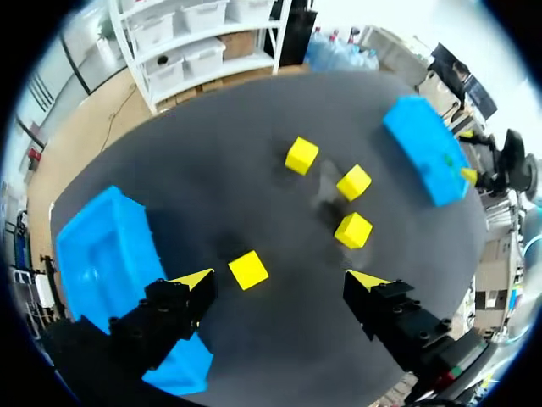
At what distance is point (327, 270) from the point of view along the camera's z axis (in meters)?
0.205

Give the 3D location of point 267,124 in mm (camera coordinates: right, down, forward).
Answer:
(-18, -127, 251)

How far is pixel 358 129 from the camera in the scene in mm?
281

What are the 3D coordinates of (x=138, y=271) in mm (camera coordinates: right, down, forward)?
(-128, 59, 117)

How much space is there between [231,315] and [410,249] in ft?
0.925

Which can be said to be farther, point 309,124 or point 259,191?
point 309,124

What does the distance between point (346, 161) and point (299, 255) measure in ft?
0.517

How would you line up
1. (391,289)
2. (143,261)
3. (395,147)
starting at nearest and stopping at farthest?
1. (391,289)
2. (143,261)
3. (395,147)

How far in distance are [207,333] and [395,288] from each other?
20.4cm

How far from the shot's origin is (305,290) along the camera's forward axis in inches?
7.68

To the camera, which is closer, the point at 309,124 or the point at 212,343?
the point at 212,343

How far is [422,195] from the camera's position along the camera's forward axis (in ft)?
0.873

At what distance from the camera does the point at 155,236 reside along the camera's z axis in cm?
18.3

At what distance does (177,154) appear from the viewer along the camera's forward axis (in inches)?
8.51

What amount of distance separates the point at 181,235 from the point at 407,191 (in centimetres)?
36.2

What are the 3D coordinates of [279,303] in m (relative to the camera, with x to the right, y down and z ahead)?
(0.001, 0.112, 0.186)

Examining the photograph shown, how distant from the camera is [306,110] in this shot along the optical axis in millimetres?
273

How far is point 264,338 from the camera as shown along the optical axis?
17.1cm

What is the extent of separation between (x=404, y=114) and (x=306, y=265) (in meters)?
0.320

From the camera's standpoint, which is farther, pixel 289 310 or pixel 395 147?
pixel 395 147

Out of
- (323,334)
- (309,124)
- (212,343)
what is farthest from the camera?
(309,124)

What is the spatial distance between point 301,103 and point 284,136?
92 mm

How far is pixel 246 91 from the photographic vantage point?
268 mm
